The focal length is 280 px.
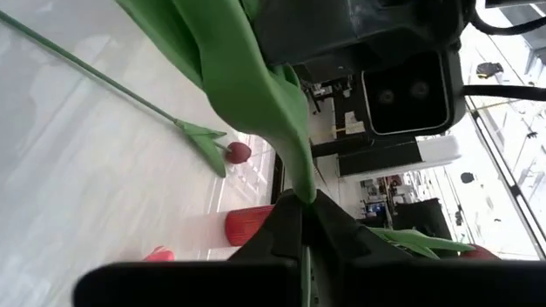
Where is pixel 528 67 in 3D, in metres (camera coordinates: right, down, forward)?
(2.990, -1.010, 3.237)

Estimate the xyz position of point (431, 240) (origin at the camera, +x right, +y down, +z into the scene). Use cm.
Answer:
(18.4, 10.1, 32.1)

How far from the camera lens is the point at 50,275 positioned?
0.188 meters

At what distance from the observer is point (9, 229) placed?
0.566ft

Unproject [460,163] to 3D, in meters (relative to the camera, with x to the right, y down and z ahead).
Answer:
(3.050, 0.157, 4.516)

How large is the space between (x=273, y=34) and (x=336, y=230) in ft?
0.182

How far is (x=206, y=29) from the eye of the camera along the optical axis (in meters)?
0.065

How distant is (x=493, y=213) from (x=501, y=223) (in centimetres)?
15.8

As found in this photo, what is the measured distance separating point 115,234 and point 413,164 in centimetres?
569.4

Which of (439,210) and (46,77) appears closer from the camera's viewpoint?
(46,77)

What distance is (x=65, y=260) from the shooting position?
19.8cm

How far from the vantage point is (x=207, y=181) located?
1.229ft

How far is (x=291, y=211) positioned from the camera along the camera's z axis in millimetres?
82

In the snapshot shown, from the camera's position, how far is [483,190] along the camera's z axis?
163.40 inches

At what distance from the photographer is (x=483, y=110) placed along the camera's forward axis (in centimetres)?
432.0

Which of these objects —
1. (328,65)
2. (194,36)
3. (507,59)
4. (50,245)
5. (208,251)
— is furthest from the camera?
(507,59)

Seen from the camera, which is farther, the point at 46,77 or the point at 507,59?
the point at 507,59

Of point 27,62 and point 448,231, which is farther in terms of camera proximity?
point 448,231

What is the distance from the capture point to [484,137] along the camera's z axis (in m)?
4.179

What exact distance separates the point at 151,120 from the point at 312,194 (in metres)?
0.257

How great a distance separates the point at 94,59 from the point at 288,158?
24.6cm

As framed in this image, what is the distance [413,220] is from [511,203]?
2024 millimetres

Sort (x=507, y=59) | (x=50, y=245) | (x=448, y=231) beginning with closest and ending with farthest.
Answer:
(x=50, y=245)
(x=448, y=231)
(x=507, y=59)
